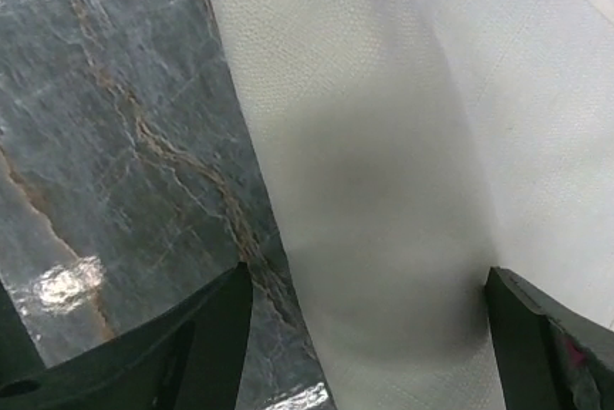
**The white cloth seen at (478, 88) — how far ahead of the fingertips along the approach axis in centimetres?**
5.5 cm

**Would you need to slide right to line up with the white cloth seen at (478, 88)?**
Yes

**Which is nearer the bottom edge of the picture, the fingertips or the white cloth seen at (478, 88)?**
The fingertips

